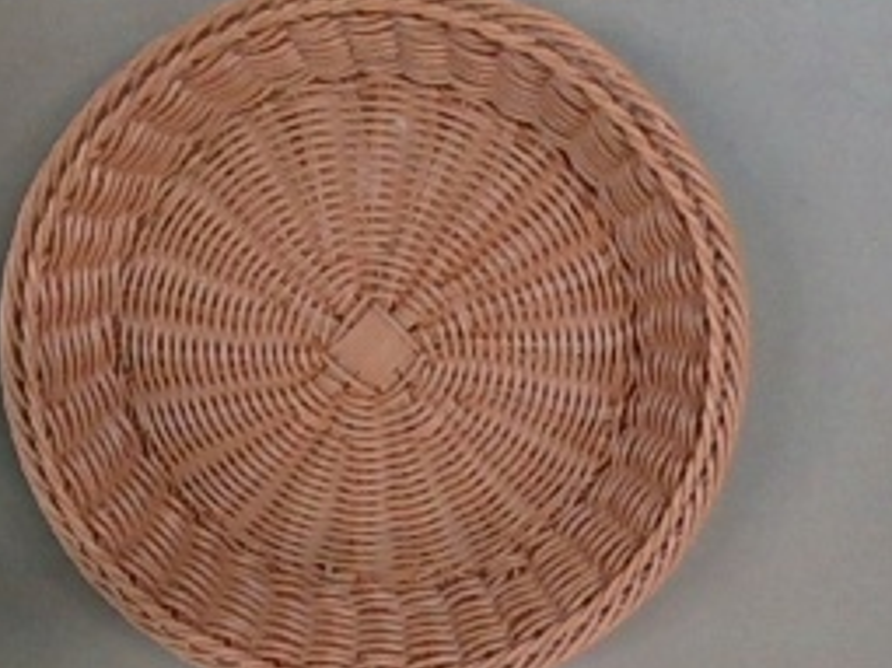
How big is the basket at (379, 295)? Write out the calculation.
Physical size: about 29.1 cm
Edges: (111, 80), (636, 604)
Size in pixels = sqrt((636 - 111)^2 + (604 - 80)^2) = 742 px
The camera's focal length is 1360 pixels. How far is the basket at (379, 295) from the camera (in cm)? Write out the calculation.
Distance from the camera = focal length * physical size / size in pixels = 1360 * 29.1 / 742 = 53.3 cm
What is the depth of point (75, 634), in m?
0.628
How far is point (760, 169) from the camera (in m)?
0.559
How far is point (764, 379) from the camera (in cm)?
58.3
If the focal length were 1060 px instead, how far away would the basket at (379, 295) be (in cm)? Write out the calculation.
Distance from the camera = focal length * physical size / size in pixels = 1060 * 29.1 / 742 = 41.6 cm
